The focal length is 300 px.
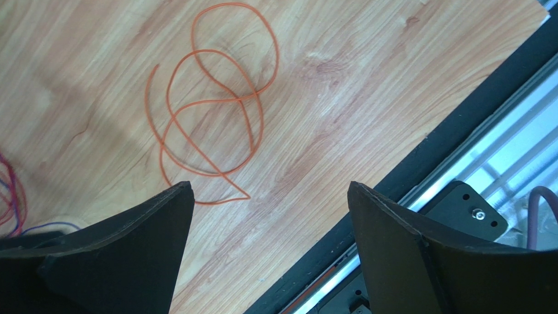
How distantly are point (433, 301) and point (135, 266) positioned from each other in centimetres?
8.1

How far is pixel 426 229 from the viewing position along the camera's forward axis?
87 mm

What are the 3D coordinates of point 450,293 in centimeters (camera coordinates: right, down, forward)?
(3.7, 3.0, 6.5)

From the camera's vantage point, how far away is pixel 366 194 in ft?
0.404

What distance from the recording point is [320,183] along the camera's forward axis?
289 millimetres

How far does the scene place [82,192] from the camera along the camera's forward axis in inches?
11.59

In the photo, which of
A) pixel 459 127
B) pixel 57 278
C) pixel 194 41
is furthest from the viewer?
pixel 459 127

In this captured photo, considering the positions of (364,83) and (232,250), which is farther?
(232,250)

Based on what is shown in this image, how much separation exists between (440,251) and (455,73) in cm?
24.9

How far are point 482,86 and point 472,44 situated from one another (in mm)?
40

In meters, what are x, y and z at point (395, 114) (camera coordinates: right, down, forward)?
(0.107, -0.039, 0.273)

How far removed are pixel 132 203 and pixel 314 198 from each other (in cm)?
18.5

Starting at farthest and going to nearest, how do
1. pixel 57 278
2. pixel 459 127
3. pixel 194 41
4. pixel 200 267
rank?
pixel 200 267, pixel 459 127, pixel 194 41, pixel 57 278

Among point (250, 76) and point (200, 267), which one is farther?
point (200, 267)

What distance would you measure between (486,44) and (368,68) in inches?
4.07

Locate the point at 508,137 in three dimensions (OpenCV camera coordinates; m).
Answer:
(0.212, -0.018, 0.275)

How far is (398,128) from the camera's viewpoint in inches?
10.86

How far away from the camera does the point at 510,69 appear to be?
0.270m

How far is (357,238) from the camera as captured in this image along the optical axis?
0.439 ft

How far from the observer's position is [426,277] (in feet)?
0.244

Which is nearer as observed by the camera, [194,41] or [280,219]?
[194,41]

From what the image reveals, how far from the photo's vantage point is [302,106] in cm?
27.3

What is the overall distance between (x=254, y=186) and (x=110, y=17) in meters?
0.201
